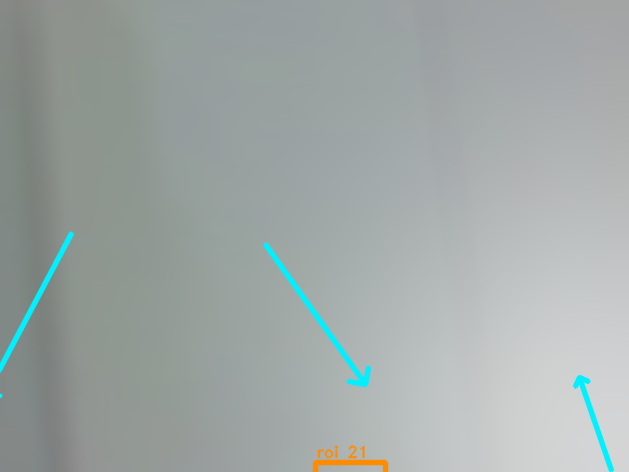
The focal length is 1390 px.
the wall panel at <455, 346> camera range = 786 mm.
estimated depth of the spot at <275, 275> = 965 mm.
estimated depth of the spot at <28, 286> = 1511 mm.
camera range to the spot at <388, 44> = 832 mm.
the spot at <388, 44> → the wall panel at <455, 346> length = 183 mm.
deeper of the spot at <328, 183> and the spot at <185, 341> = The spot at <185, 341>.
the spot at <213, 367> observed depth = 1057 mm.
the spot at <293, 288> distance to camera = 943 mm.
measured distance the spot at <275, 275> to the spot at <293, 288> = 27 mm.
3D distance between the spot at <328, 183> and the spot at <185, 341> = 252 mm.
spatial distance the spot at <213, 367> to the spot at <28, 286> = 513 mm.
